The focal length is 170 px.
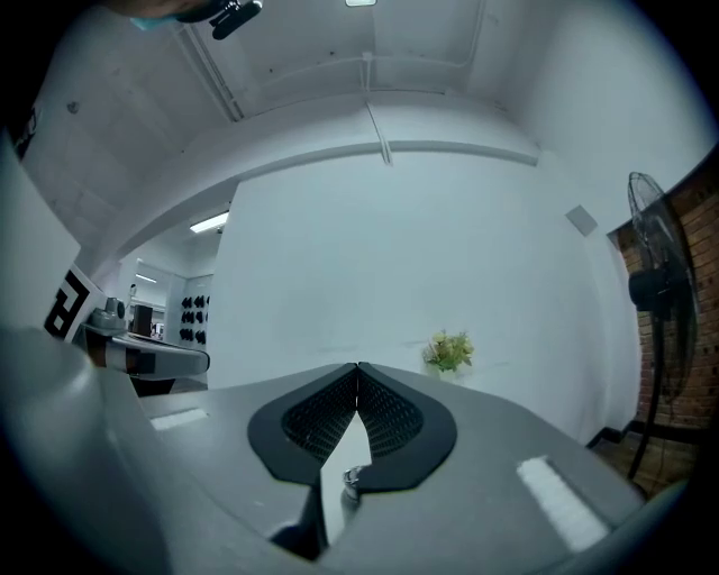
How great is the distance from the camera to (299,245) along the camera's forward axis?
776 millimetres

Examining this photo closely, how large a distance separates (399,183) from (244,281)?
959 millimetres

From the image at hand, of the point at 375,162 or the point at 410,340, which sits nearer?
the point at 410,340

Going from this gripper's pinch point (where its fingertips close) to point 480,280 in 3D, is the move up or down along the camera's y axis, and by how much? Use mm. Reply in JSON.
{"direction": "up", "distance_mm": 66}

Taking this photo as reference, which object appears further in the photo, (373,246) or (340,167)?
(340,167)

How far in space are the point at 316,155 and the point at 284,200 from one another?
0.392m

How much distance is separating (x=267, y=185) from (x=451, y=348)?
130.6cm

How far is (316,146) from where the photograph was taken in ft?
3.058

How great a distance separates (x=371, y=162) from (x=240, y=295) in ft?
3.445

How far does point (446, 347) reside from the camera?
0.467 meters

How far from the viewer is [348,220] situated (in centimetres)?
78.8

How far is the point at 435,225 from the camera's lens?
738mm

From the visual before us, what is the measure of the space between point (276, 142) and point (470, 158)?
56.33 inches

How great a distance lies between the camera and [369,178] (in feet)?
2.838

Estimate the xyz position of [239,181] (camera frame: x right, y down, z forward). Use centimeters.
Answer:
(-90.7, -77.4, 101.6)

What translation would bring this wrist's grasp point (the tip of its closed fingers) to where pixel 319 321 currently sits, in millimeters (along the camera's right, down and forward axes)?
(-153, 102, 554)

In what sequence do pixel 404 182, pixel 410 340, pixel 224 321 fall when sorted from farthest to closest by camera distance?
pixel 404 182 > pixel 224 321 > pixel 410 340

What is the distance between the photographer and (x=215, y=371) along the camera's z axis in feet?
2.117

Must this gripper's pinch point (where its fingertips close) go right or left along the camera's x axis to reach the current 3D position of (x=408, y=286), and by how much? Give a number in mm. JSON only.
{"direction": "right", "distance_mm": 203}

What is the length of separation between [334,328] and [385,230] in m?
0.483

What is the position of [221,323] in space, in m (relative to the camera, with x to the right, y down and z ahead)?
(-0.695, 0.206, 0.709)

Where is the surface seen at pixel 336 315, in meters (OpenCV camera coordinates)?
(-0.091, 0.126, 0.662)

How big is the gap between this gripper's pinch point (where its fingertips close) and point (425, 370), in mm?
588

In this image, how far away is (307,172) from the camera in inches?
36.86

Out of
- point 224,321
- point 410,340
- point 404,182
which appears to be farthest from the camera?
point 404,182

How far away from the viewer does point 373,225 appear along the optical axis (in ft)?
2.517
